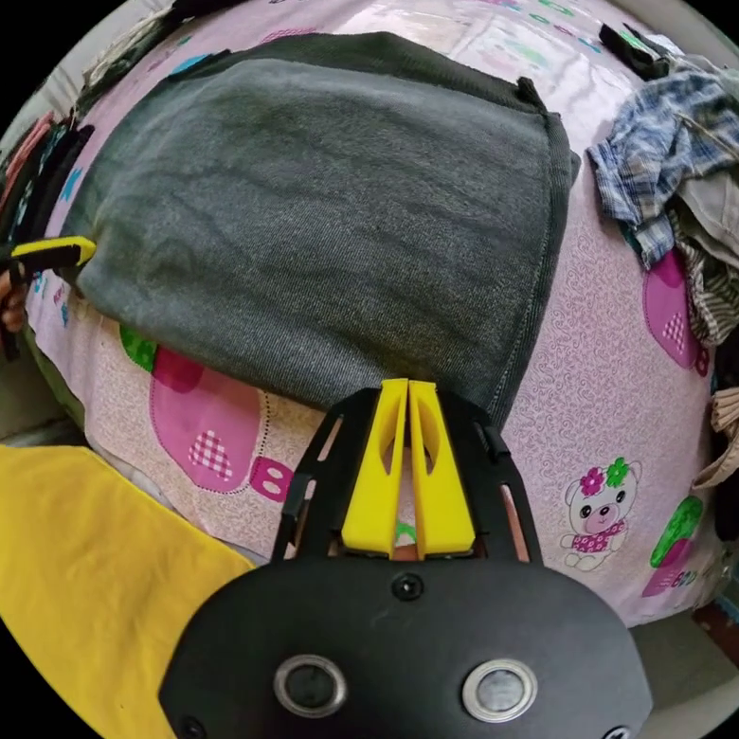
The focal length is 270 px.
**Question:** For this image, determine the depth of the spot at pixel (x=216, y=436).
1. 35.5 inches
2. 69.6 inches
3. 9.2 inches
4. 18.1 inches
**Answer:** 3. 9.2 inches

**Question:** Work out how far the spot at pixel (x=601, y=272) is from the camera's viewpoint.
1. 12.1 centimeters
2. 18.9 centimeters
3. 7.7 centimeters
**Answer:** 2. 18.9 centimeters

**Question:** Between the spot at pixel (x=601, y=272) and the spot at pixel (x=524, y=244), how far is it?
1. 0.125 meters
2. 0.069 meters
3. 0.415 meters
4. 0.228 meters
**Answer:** 1. 0.125 meters

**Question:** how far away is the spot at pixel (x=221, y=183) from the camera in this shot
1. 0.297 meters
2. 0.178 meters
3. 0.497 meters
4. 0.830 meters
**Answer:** 2. 0.178 meters

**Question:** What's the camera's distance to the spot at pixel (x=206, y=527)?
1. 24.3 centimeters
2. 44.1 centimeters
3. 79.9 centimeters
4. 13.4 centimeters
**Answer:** 1. 24.3 centimeters

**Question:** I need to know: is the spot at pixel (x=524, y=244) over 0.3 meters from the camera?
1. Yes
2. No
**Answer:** 2. No

